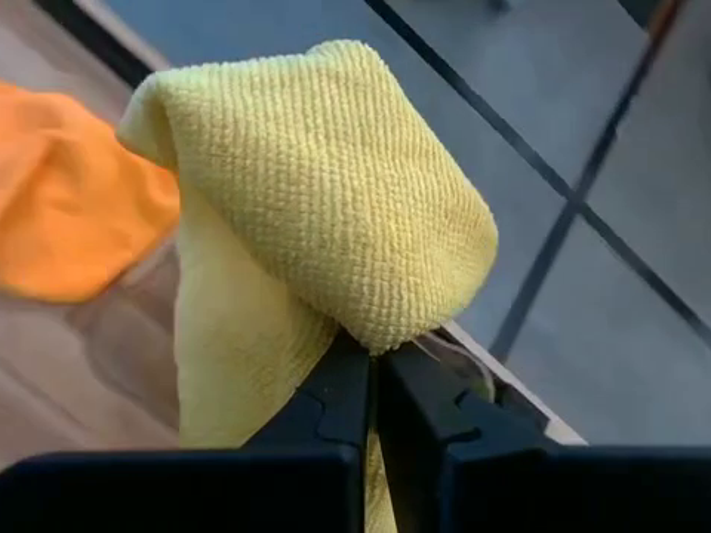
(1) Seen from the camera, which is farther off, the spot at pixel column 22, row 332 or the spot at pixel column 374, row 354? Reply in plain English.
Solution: The spot at pixel column 22, row 332 is further away.
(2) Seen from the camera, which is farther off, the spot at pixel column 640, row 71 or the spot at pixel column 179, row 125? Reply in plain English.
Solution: The spot at pixel column 640, row 71 is further away.
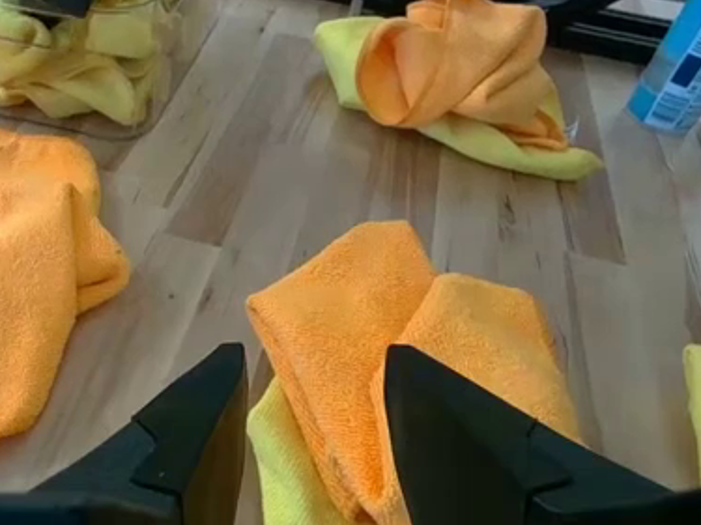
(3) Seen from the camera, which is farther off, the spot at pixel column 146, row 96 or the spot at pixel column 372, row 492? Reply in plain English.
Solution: The spot at pixel column 146, row 96 is further away.
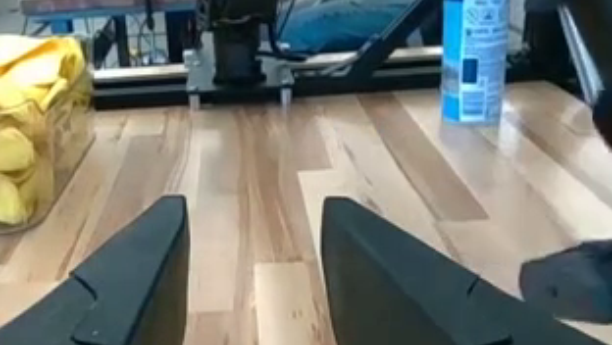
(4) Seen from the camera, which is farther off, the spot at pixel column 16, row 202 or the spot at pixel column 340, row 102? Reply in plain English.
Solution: The spot at pixel column 340, row 102 is further away.
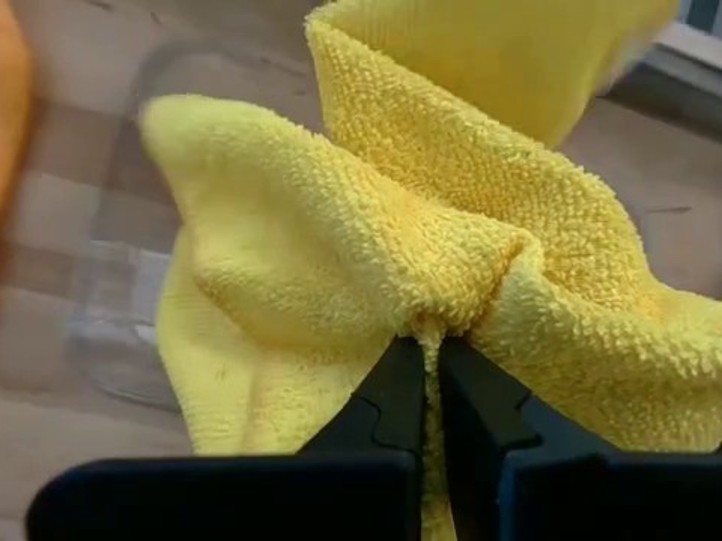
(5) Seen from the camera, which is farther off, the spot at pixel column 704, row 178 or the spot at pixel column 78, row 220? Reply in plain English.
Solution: The spot at pixel column 704, row 178 is further away.
